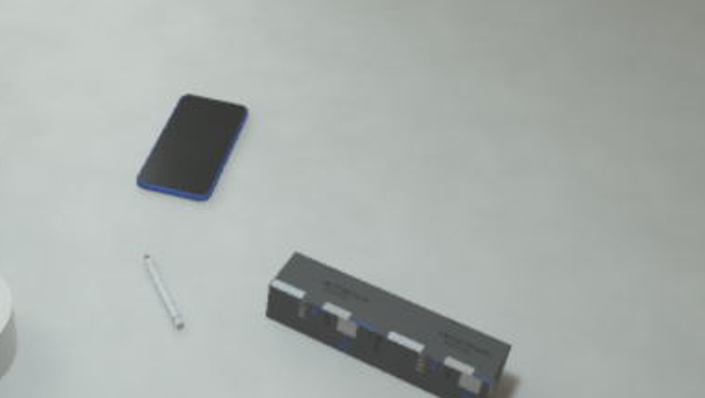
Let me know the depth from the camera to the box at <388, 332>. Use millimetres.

821mm.

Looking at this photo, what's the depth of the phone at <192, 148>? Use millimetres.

1010mm.

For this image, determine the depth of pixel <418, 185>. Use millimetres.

1022mm.

